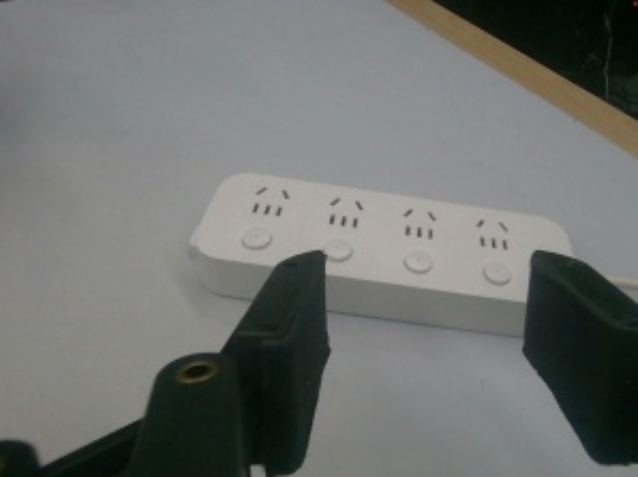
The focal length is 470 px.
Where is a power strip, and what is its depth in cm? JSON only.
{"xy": [429, 257], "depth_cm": 24.5}
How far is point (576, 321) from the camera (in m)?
0.080
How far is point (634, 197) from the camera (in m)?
0.352
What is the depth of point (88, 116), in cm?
33.9
